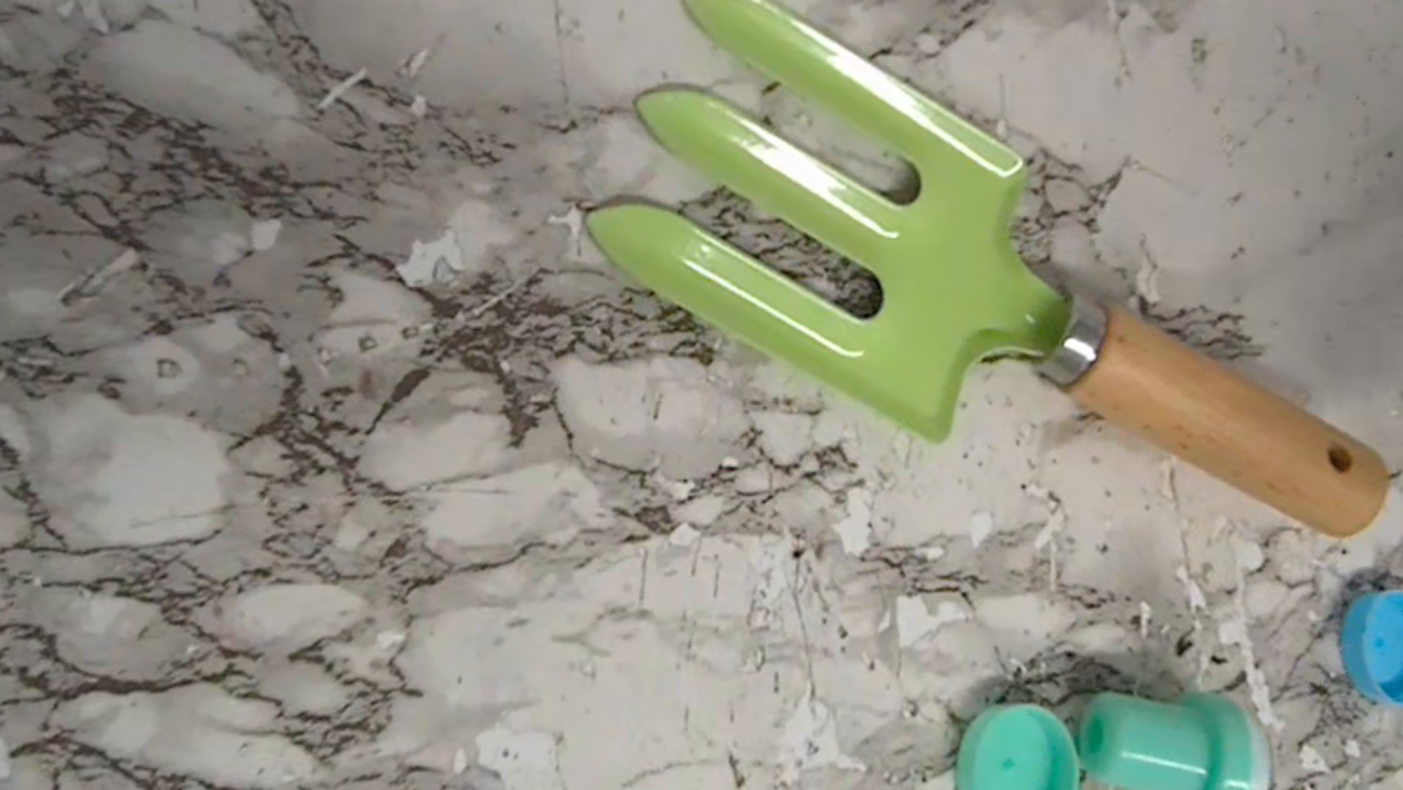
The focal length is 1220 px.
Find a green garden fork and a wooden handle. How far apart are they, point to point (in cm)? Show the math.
Green garden fork: pixel (968, 306), depth ≈ 27.3 cm
Wooden handle: pixel (1162, 389), depth ≈ 26.9 cm
Gap across the image ≈ 4.5 cm
Depth gap = 27.3 - 26.9 = 0.4 cm
Distance = √(gap across the image² + depth gap²) = √(4.5² + 0.4²) = 4.5 cm
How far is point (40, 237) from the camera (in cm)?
20.9
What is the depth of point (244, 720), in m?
0.21
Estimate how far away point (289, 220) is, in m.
0.23
